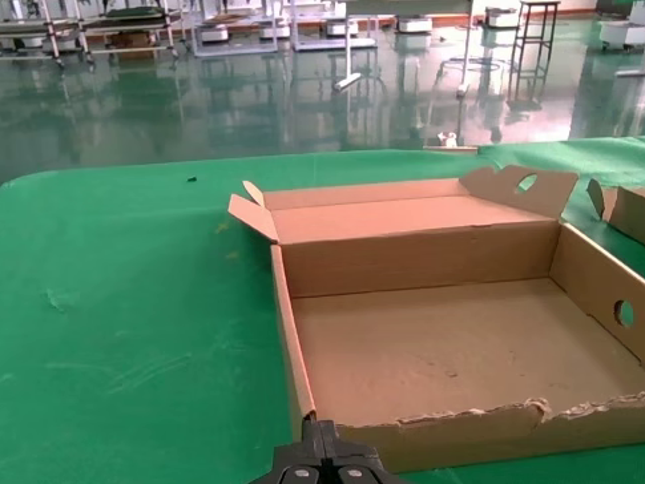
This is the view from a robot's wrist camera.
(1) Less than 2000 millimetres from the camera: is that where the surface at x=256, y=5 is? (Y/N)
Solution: N.
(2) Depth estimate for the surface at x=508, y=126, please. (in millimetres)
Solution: Roughly 2891 millimetres.
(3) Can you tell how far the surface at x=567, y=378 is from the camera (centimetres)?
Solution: Roughly 35.2 centimetres.
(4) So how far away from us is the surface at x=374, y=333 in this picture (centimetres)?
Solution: Roughly 39.6 centimetres.
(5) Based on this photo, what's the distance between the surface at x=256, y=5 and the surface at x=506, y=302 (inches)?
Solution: Roughly 188.2 inches.
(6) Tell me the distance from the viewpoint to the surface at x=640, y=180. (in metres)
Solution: Roughly 0.654 metres.
